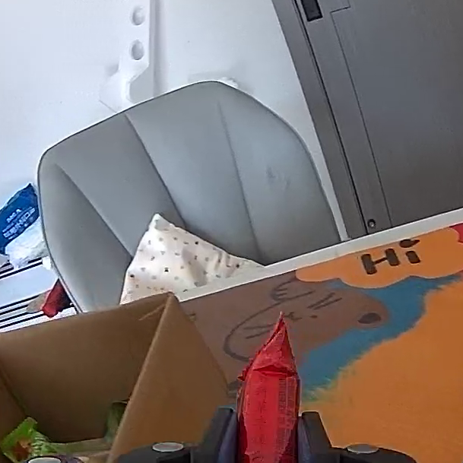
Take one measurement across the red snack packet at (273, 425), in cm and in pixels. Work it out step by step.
Real size ≈ 1.3 cm
Opposite edges: (238, 422), (296, 427)
Size in the image = √((296 - 238)² + (427 - 422)²) = 58 px
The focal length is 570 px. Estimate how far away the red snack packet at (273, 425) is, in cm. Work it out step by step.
Depth = focal length × real size / size in the image = 570 × 1.3 / 58 = 12.8 cm
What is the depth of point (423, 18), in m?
1.687
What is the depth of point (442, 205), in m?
1.997
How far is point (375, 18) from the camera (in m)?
1.699
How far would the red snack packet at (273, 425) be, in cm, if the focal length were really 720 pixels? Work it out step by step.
Depth = focal length × real size / size in the image = 720 × 1.3 / 58 = 16.1 cm
